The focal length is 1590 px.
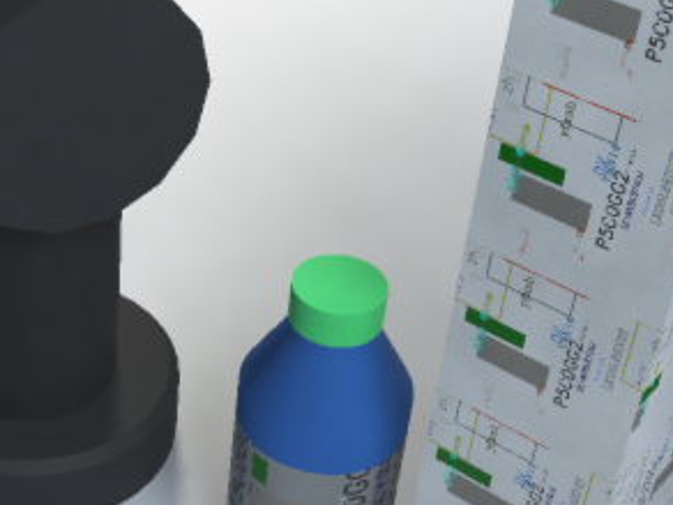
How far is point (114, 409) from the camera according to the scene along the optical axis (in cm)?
58.7

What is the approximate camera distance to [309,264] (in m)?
0.505

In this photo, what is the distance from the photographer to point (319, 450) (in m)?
0.502

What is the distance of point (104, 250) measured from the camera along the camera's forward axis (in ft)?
1.813

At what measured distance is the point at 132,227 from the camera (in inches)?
28.95

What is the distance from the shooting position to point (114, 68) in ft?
1.589
